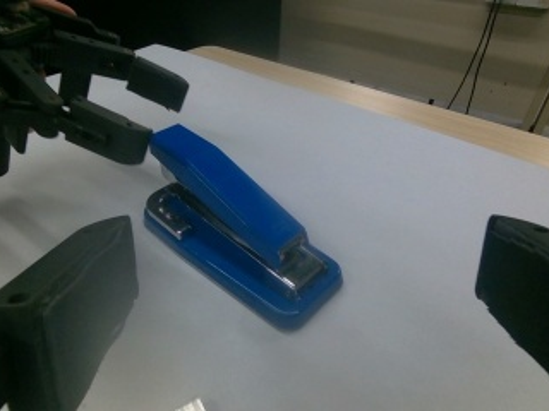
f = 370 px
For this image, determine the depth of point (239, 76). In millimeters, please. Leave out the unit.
451
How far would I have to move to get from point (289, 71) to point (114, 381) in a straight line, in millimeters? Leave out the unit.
453
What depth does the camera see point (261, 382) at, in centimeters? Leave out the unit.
16.5
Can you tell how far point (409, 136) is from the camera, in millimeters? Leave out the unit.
330
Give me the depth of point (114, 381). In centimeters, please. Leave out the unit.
16.7
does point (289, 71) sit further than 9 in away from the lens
yes
